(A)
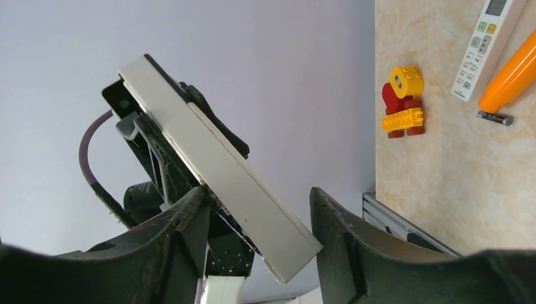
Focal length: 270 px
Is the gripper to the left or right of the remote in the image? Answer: Left.
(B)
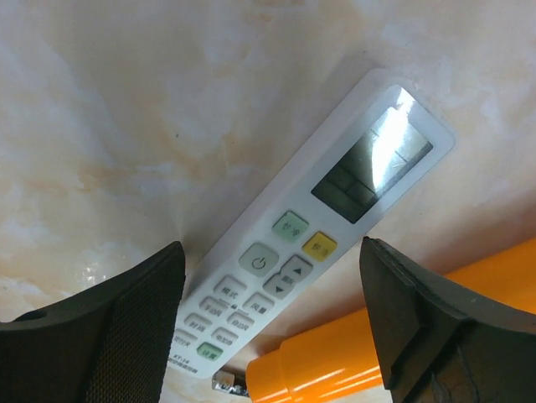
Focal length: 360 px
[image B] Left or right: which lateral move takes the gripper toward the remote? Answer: Right.
